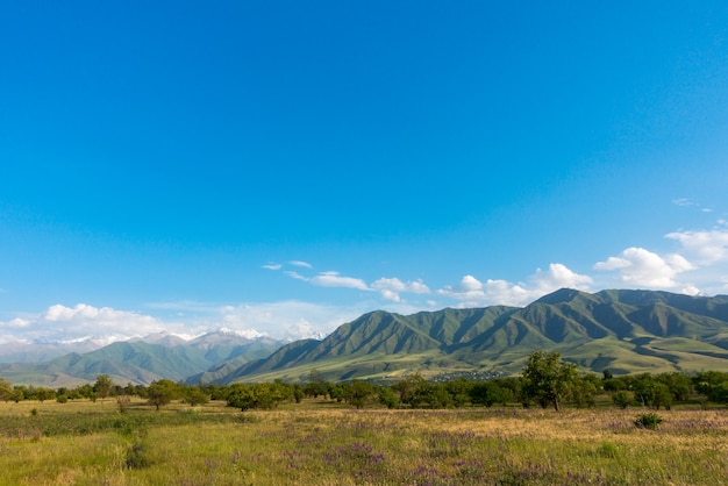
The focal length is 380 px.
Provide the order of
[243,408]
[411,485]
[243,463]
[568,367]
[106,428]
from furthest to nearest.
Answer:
[243,408] > [568,367] > [106,428] > [243,463] > [411,485]

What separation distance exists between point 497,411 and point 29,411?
79.4 meters

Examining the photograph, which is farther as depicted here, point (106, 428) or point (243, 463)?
point (106, 428)

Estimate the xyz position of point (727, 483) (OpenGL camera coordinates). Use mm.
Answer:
(9039, -5973, -9344)

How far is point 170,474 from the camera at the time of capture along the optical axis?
42.5 ft

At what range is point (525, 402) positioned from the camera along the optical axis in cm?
5994

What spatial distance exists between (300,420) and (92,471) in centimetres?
2691

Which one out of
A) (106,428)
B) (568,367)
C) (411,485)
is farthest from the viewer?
(568,367)

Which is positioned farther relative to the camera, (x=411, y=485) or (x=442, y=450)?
(x=442, y=450)

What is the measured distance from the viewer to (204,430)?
2786cm

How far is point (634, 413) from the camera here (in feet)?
117

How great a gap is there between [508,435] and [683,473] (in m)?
11.0

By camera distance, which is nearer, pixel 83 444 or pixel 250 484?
pixel 250 484

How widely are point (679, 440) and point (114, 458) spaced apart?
80.8 feet

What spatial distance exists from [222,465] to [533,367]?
44.5 m

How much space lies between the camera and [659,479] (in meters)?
9.88

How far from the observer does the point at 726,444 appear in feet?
49.1

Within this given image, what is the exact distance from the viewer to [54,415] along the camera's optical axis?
51.8m

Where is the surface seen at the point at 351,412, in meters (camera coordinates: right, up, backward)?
(-1.72, -23.84, -52.94)

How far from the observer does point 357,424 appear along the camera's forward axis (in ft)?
100

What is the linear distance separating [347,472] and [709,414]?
131ft

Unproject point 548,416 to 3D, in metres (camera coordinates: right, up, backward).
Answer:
(17.26, -16.28, -35.19)

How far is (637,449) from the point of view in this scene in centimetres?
1454
